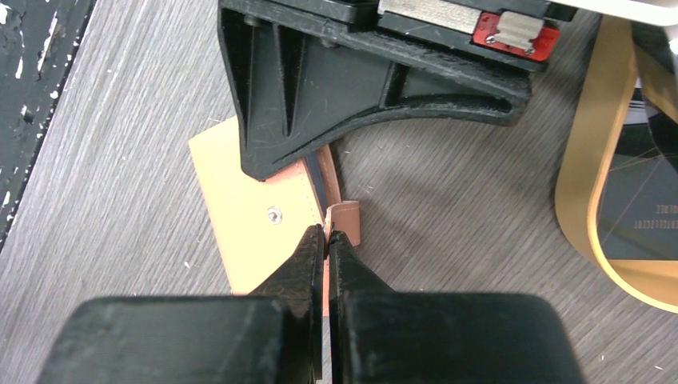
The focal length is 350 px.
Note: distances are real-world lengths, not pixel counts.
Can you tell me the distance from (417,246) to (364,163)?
53mm

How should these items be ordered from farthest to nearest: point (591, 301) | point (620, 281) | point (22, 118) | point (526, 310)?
point (22, 118)
point (591, 301)
point (620, 281)
point (526, 310)

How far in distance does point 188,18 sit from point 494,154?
181 mm

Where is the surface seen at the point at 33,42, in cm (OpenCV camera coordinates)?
(-19.0, -9.7, 21.6)

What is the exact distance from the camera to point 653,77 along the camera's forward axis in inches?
3.65

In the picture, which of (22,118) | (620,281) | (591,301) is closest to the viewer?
(620,281)

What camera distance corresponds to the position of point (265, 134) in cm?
14.8

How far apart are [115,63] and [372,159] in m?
0.166

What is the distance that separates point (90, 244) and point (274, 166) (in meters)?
0.170

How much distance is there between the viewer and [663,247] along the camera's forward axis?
136mm

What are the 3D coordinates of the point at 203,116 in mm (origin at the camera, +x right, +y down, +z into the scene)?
(-77, -47, 201)

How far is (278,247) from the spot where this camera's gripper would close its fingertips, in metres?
0.035

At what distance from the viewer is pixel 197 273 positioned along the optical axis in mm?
221

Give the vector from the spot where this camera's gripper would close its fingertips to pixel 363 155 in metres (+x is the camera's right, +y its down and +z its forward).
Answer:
(0.018, -0.040, 0.035)

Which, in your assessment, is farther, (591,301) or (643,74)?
(591,301)

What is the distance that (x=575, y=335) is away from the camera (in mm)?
178

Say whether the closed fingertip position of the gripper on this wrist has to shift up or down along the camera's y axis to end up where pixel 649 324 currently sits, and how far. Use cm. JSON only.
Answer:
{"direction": "down", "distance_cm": 4.5}

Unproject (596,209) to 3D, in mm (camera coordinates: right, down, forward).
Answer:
(96, 5, 126)

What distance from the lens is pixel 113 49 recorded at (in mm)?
206

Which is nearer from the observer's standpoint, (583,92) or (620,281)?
(620,281)

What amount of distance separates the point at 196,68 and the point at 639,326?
27.0 centimetres

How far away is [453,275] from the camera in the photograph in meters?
0.186

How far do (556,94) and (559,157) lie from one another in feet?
0.096

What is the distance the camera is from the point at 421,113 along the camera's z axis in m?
0.101

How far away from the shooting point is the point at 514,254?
0.177 meters

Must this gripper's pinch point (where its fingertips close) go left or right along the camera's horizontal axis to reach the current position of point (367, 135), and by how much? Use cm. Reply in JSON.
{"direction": "right", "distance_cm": 2.0}

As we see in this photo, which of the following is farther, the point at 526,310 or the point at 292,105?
the point at 292,105
